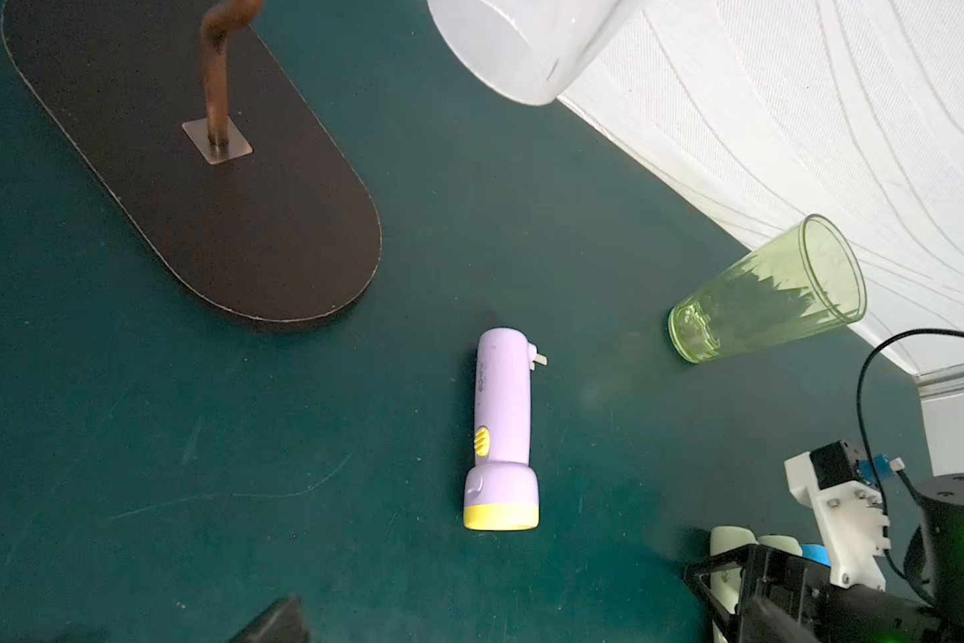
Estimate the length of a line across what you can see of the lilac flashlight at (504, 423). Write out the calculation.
Real size ~ 12.0 cm
Edges: (499, 529), (510, 329)
Apparent size = sqrt((510 - 499)**2 + (529 - 329)**2) = 200 px
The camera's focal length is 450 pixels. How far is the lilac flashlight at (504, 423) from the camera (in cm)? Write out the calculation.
Distance = focal length * real size / apparent size = 450 * 12.0 / 200 = 27.0 cm
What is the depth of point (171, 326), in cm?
23.1
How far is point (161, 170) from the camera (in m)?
0.232
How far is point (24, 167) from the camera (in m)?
0.217
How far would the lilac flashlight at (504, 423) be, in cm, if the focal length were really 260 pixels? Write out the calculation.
Distance = focal length * real size / apparent size = 260 * 12.0 / 200 = 15.6 cm
